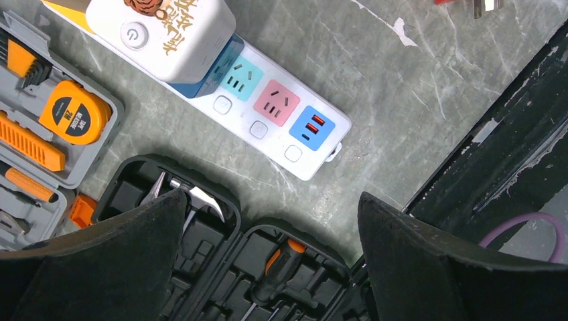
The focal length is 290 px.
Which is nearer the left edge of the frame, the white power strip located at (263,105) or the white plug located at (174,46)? the white plug
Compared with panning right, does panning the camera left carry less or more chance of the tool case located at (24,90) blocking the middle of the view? more
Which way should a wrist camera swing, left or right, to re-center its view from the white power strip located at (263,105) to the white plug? left
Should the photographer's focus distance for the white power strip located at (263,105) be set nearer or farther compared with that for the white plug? farther
